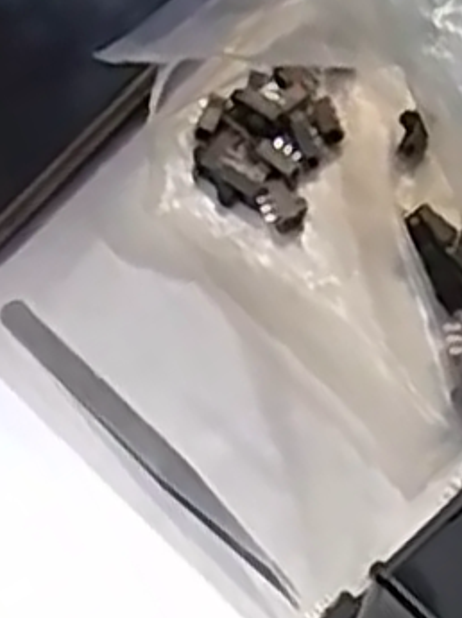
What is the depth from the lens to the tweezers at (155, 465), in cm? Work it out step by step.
Edges: (4, 304), (295, 595)
Physical span parallel to the image plane ~ 12.5 cm
Span in pixels = sqrt((295 - 4)**2 + (595 - 304)**2) = 412 px
Focal length ~ 1220 px
Distance from the camera = focal length * physical span / span in pixels = 1220 * 12.5 / 412 = 37.0 cm
